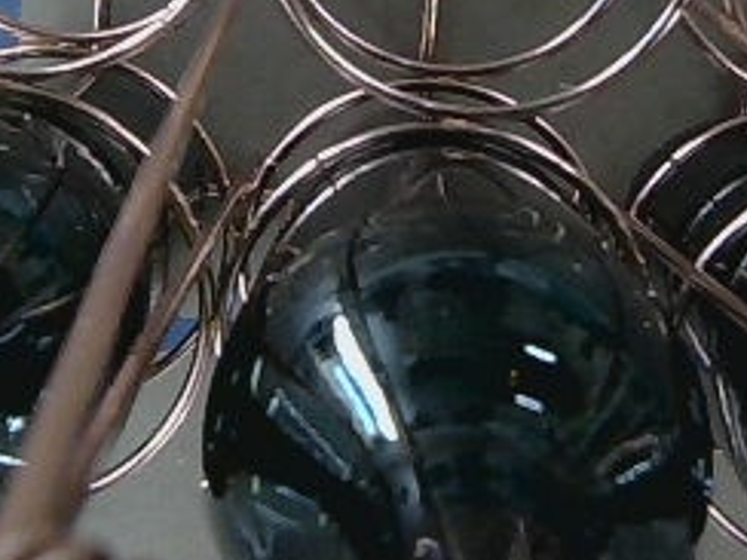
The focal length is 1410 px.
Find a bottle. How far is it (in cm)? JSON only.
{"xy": [457, 429], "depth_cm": 16.8}
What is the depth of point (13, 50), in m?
0.365
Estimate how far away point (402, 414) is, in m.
0.173
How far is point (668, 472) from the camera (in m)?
0.180
